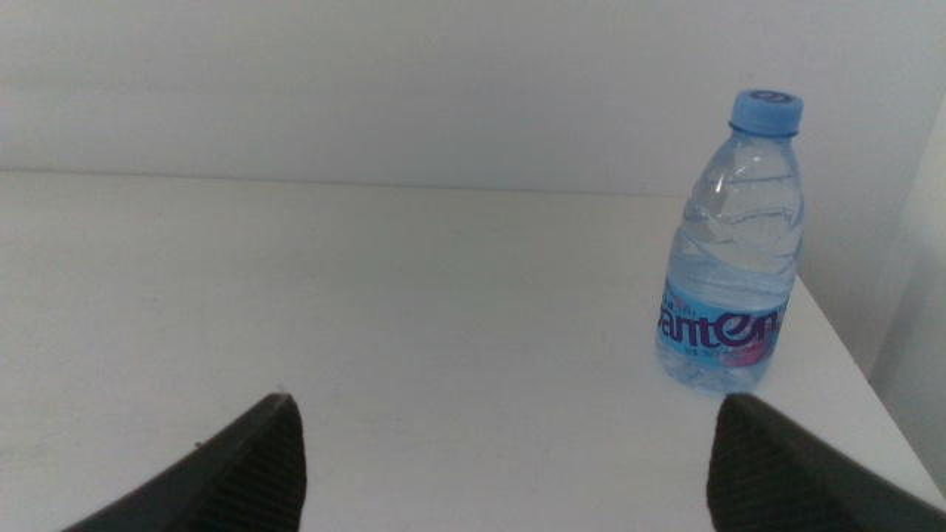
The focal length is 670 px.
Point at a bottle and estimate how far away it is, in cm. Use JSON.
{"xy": [736, 238], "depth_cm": 34.4}
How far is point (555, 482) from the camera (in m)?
0.322
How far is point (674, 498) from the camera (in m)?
0.315
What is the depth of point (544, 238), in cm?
55.1
